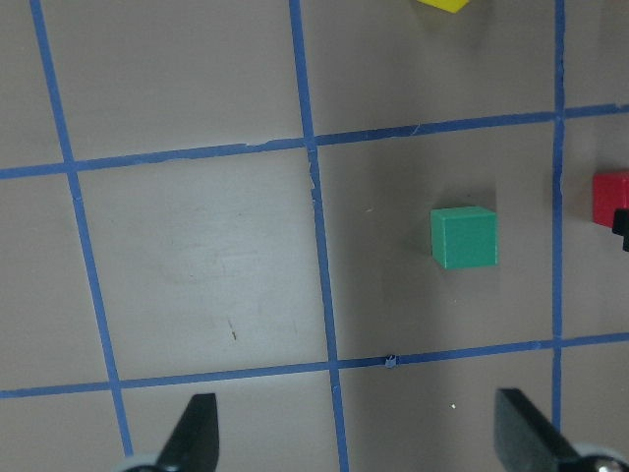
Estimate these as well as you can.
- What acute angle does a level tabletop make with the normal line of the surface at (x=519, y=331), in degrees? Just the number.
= 90
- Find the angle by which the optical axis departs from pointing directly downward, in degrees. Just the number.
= 12
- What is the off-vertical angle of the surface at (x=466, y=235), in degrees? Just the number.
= 89
